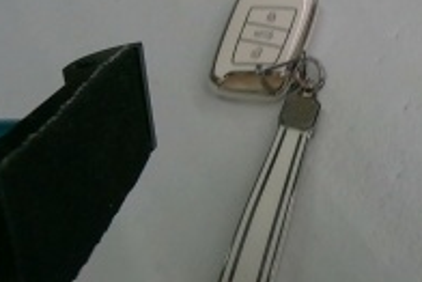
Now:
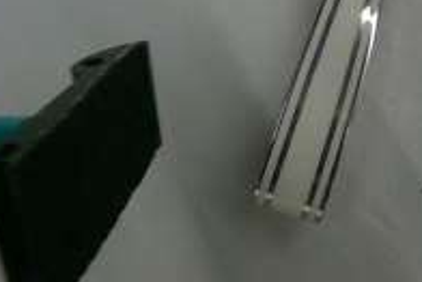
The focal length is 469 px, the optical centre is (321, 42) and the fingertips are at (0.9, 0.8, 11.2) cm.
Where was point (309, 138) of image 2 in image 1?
[250, 259]
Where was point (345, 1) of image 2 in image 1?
[277, 164]
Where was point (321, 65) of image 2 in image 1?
[261, 204]
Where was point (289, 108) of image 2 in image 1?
[237, 237]
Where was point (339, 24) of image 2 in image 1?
[272, 179]
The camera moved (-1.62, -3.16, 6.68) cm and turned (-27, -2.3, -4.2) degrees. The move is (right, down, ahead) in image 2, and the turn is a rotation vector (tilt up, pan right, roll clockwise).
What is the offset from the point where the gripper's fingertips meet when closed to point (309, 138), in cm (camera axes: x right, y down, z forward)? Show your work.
Match in image 1: (250, 259)
Lens distortion: small
Without the rotation = (250, 259) rotated by (27, 2.3, 4.2) degrees = (268, 19)
Shift in y = 19 - 138 = -119 px
Pixels from centre = 19 - 42 = -23 px
Depth = (focal length * move down - pixels from centre * move ahead) / shift = (469 * (-3.16) - (-23) * 6.68) / (-119) = (-1482.04 - (-153.64)) / (-119) = -1328.4 / (-119) = 11.2 cm
Right of the camera = (x - centre x) * depth / focal length = (309 - 321) * 11.2 / 469 = -0.3 cm
Down from the camera = (y - centre y) * depth / focal length = (138 - 42) * 11.2 / 469 = 2.3 cm
From the fingertips = (right, down, depth) - fingertips = (-0.3, 2.3, 11.2) - (0.9, 0.8, 11.2) = (-1.2, 1.5, 0.0) cm
Between the fingers? maybe
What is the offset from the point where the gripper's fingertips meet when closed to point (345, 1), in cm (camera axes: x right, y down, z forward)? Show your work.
Match in image 1: (277, 164)
Lens distortion: small
Without the rotation = (277, 164) rotated by (27, 2.3, 4.2) degrees = (296, -64)
Shift in y = -64 - 1 = -65 px
Pixels from centre = -64 - 42 = -106 px
Depth = (focal length * move down - pixels from centre * move ahead) / shift = (469 * (-3.16) - (-106) * 6.68) / (-65) = (-1482.04 - (-708.08)) / (-65) = -773.96 / (-65) = 11.9 cm
Right of the camera = (x - centre x) * depth / focal length = (345 - 321) * 11.9 / 469 = 0.6 cm
Down from the camera = (y - centre y) * depth / focal length = (1 - 42) * 11.9 / 469 = -1.0 cm
From the fingertips = (right, down, depth) - fingertips = (0.6, -1.0, 11.9) - (0.9, 0.8, 11.2) = (-0.3, -1.8, 0.7) cm
Between the fingers? maybe
